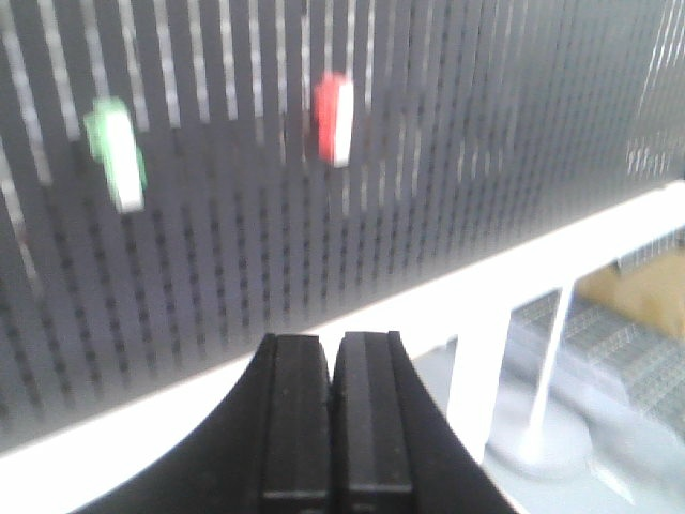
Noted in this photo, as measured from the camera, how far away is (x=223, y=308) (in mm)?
343

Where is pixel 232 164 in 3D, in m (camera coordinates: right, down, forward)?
(-0.056, -0.040, 0.304)

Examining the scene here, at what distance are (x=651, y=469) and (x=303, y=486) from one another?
5.036ft

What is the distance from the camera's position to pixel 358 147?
1.146 feet

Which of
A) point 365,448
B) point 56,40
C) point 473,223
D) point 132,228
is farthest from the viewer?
point 473,223

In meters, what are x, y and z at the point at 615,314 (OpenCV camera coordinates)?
(0.804, 0.226, 1.505)

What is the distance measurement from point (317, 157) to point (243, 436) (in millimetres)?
270

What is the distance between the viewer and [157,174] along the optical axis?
0.925ft

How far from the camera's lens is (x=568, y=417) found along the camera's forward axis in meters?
1.394

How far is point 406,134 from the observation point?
0.369m

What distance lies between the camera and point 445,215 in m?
0.431

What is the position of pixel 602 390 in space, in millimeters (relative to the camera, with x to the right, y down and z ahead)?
(680, 392, 1338)

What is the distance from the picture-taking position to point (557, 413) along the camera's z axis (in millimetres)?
1405

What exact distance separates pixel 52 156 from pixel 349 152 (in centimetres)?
17.4

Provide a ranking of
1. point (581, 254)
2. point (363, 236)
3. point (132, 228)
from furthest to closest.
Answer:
point (581, 254)
point (363, 236)
point (132, 228)

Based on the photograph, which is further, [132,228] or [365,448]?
[132,228]

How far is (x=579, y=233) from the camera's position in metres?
0.565

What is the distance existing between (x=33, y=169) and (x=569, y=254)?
485 millimetres

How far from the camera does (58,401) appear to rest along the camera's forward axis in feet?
1.002

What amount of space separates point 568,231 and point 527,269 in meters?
0.086

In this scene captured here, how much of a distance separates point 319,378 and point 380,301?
34.2 cm

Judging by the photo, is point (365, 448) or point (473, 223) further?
point (473, 223)

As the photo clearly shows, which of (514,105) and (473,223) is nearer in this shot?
(514,105)
